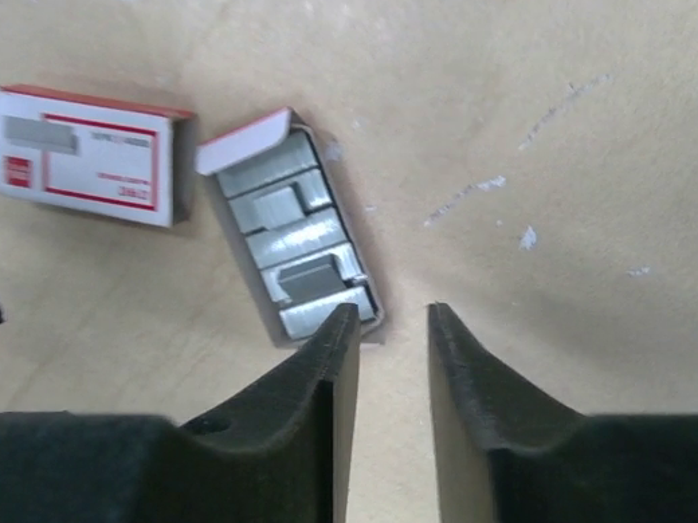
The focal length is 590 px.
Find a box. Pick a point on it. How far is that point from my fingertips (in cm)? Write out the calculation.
Where the fingertips would meet: at (392, 314), depth ~ 15.0 cm
Box: at (85, 150), depth ~ 19.4 cm
Forward = object depth - fingertip depth = 19.4 - 15.0 = 4.4 cm
Right of the fingertips ~ -10.4 cm
Down from the fingertips ~ -5.0 cm
Total distance = sqrt(forward**2 + right**2 + down**2) = sqrt(4.4**2 + (-10.4)**2 + (-5.0)**2) = 12.3 cm
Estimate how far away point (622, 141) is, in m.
0.179
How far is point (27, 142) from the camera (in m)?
0.197
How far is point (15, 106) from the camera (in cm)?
19.5
